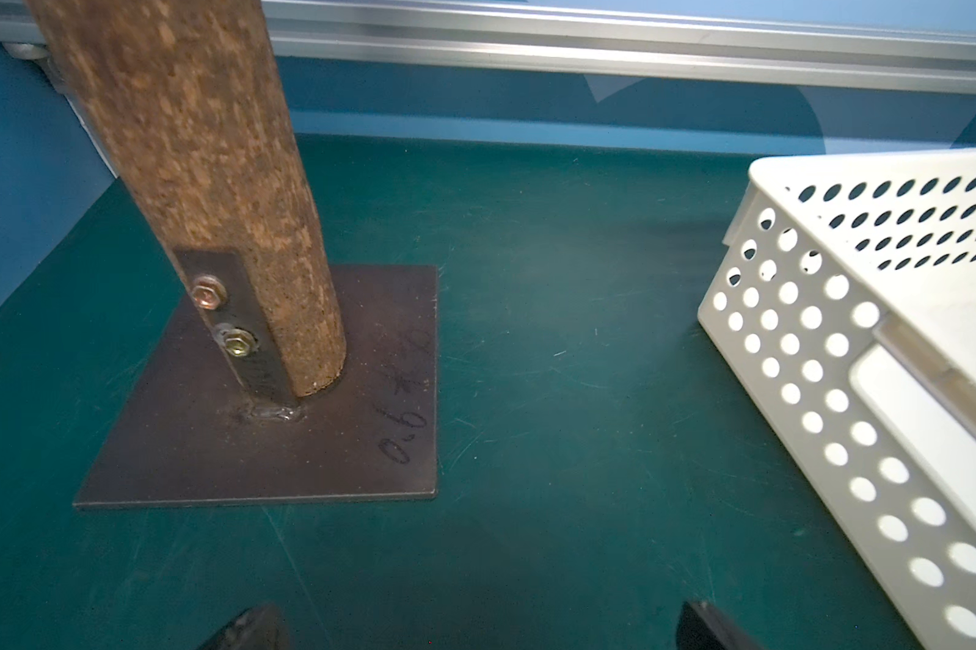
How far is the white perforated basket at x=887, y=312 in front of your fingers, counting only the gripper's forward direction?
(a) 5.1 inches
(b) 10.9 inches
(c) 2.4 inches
c
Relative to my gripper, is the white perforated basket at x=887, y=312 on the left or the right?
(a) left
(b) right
b
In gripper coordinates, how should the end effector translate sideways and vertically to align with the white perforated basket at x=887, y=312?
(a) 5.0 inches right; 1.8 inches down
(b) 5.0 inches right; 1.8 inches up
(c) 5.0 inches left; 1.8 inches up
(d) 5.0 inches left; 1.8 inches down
b
